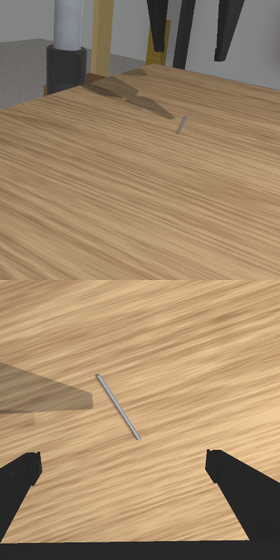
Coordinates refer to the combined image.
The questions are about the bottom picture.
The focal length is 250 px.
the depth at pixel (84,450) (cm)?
Approx. 22.6 centimeters.
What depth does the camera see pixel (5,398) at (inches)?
Approx. 8.0 inches.
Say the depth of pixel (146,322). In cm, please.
Approx. 20.4 centimeters.
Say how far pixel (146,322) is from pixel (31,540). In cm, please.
Approx. 23.1 centimeters.
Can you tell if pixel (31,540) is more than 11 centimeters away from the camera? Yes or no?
Yes.
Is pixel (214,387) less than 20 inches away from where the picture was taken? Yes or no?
Yes.
